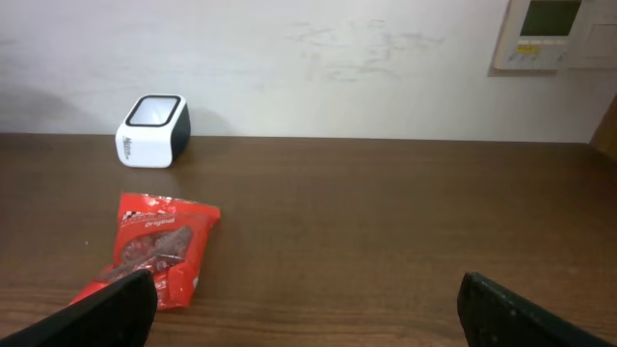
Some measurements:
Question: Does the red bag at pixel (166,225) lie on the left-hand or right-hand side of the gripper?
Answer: Left.

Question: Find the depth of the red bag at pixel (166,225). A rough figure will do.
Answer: The camera is 33 cm from the red bag at pixel (166,225).

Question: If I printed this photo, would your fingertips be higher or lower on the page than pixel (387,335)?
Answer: The fingertips are higher in the photo.

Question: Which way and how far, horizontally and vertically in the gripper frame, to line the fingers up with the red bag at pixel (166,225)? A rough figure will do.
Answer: The sideways and vertical offset from the gripper's axis to the red bag at pixel (166,225) is 15 cm to the left and 12 cm down.

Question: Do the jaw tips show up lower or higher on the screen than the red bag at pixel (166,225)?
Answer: In the 2D image, the jaw tips appear lower than the red bag at pixel (166,225).

